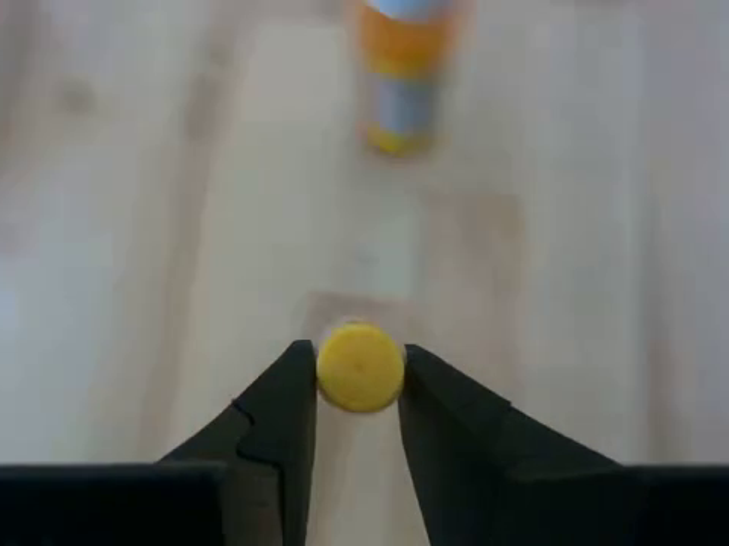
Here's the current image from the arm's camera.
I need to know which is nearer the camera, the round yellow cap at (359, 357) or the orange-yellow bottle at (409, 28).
It looks like the round yellow cap is nearer.
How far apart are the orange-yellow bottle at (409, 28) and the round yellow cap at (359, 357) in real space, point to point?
About 10 cm.
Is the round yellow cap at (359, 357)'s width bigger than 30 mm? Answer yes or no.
No.
